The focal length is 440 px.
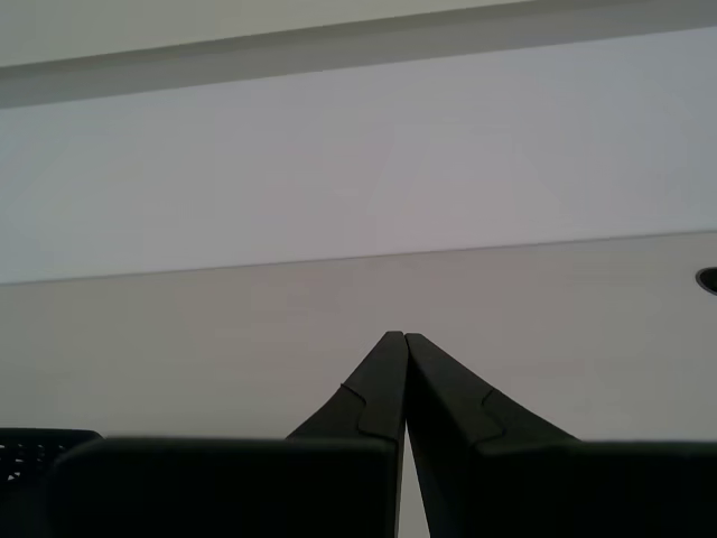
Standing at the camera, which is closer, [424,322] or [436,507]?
[436,507]

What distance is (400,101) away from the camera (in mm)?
488

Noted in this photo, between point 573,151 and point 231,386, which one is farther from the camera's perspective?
point 573,151

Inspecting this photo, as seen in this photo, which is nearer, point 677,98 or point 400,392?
point 400,392

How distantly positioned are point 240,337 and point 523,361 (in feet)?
1.005

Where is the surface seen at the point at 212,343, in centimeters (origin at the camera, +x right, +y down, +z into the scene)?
(-17.4, 8.2, 49.2)

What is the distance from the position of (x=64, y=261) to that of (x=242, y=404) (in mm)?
414

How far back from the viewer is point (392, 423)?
62mm

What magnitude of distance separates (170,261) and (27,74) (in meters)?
0.271

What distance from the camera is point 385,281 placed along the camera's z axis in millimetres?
547

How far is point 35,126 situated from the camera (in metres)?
0.523

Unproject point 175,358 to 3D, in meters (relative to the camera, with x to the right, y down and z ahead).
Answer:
(-0.211, 0.096, 0.478)

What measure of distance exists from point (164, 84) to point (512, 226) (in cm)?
45.6

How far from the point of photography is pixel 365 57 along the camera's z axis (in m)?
0.465

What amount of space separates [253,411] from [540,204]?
416 mm

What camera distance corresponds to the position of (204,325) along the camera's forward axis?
0.518 m

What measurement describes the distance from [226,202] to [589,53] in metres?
0.456

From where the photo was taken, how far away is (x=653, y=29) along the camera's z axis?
0.436 meters

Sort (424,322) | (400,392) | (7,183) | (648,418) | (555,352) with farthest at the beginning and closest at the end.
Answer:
1. (7,183)
2. (424,322)
3. (555,352)
4. (648,418)
5. (400,392)

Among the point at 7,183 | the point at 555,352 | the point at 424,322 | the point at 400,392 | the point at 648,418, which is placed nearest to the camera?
the point at 400,392

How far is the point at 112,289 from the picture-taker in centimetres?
60.9

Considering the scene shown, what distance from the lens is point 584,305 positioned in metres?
0.471

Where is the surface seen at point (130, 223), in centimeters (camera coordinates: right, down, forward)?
(-32.4, -6.6, 59.2)
